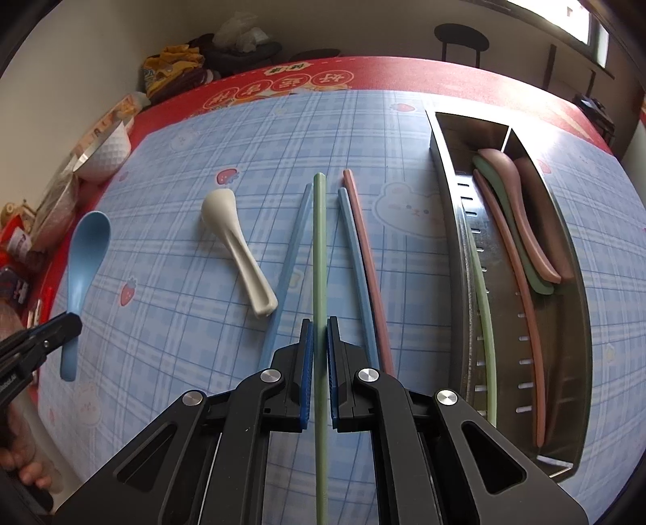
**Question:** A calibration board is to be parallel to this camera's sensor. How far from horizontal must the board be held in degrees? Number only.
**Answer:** 29

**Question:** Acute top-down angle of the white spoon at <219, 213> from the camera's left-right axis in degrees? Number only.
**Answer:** 63

